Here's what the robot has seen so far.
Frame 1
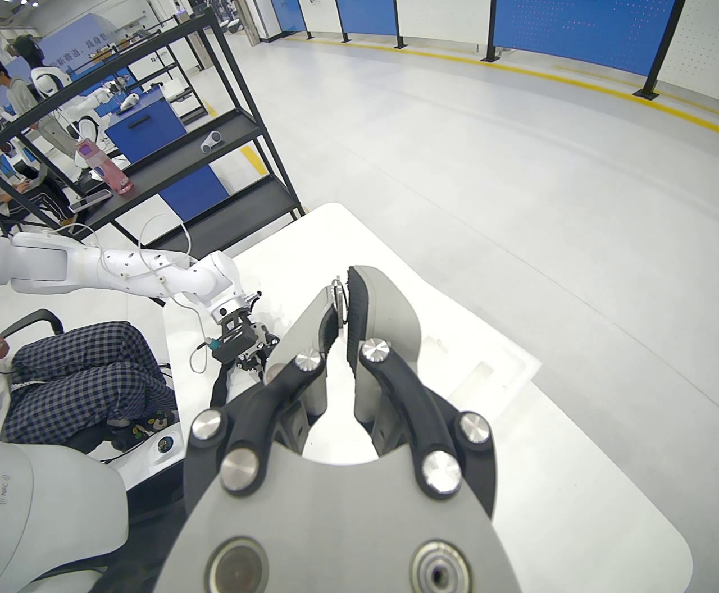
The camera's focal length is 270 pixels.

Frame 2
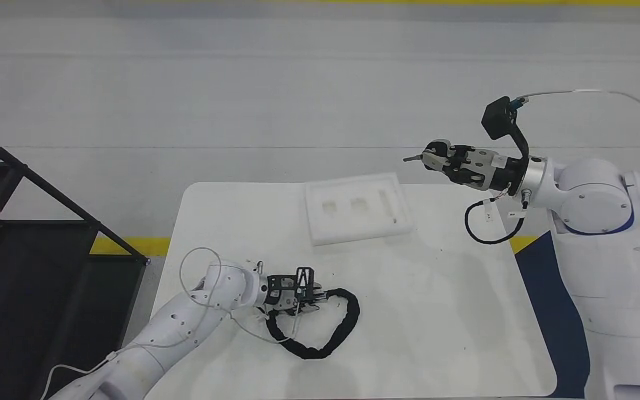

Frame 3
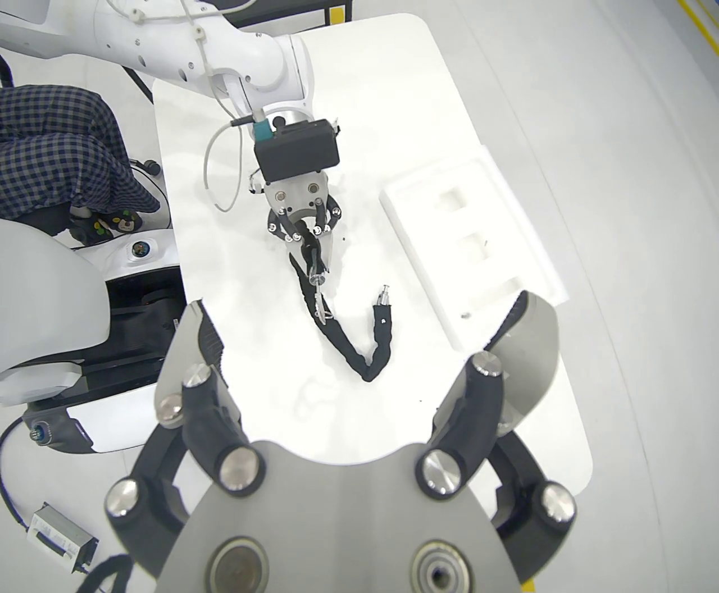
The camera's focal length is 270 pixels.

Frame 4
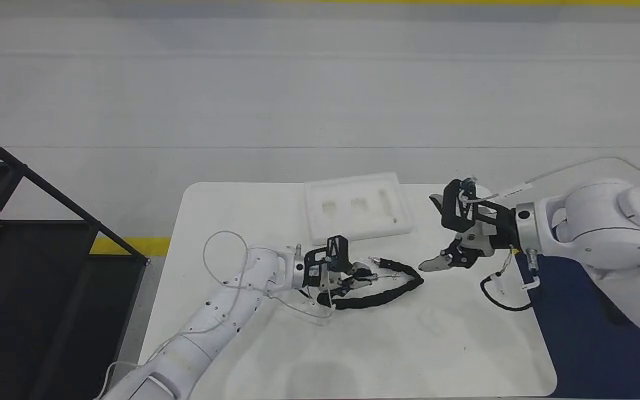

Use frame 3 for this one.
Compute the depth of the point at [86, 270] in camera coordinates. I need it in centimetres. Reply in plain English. The image puts the point at [86, 270] at a depth of 40.8 centimeters.
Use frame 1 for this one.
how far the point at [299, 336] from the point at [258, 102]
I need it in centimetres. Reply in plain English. distance from the point at [299, 336] to the point at [258, 102] is roughly 398.5 centimeters
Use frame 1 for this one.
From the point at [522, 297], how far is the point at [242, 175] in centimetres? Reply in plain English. Measured point to point, the point at [522, 297] and the point at [242, 175] are 211.4 centimeters apart.
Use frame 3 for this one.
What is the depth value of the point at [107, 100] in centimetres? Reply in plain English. The point at [107, 100] is at a depth of 121.2 centimeters.
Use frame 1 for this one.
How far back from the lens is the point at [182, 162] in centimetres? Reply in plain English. The point at [182, 162] appears at a camera distance of 99.0 centimeters.
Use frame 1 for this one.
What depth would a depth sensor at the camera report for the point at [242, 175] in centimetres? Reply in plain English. Relative to the camera, the point at [242, 175] sits at a depth of 213.0 centimeters.
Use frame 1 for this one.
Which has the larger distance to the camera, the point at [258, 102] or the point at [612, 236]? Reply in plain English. Comparing how far the point at [258, 102] and the point at [612, 236] are from the camera, the farther is the point at [258, 102].
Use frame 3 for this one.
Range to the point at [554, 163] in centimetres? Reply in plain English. The image puts the point at [554, 163] at a depth of 113.6 centimeters.
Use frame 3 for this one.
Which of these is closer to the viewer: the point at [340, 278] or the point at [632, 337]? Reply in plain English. When the point at [340, 278] and the point at [632, 337] are compared by distance to the camera, the closer is the point at [340, 278].
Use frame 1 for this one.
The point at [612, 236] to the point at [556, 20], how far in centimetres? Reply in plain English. Measured point to point, the point at [612, 236] and the point at [556, 20] are 204.8 centimeters apart.
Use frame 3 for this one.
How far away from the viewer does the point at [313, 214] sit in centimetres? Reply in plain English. The point at [313, 214] lies at roughly 31.5 centimeters from the camera.
